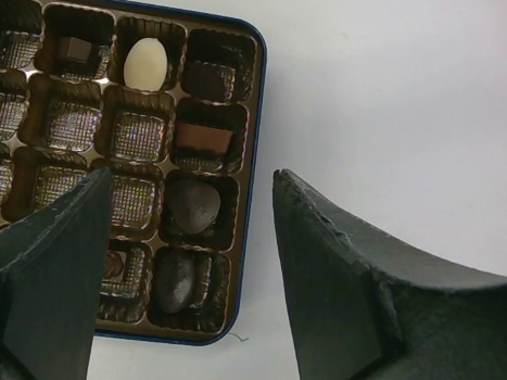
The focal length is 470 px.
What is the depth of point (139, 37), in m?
0.298
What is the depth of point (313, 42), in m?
0.342
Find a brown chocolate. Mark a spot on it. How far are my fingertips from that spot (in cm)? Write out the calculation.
Where the fingertips would meet: at (191, 178), depth ~ 15.0 cm
Brown chocolate: at (72, 52), depth ~ 29.4 cm
Ahead = object depth - fingertip depth = 29.4 - 15.0 = 14.4 cm
Right of the fingertips ~ -7.6 cm
Down from the fingertips ~ -6.2 cm
Straight-line distance = sqrt(ahead**2 + right**2 + down**2) = sqrt(14.4**2 + (-7.6)**2 + (-6.2)**2) = 17.4 cm
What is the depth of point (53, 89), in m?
0.287
